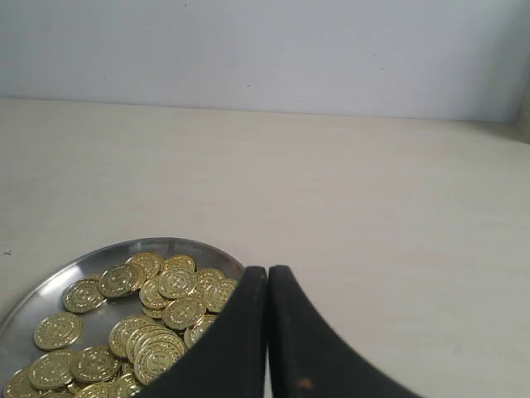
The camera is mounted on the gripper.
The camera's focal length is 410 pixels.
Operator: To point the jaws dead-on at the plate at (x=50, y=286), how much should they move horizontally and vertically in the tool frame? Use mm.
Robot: It's 177 millimeters to the left and 130 millimeters down in the gripper's frame.
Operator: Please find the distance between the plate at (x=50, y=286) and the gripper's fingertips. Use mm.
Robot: 294 millimeters away.
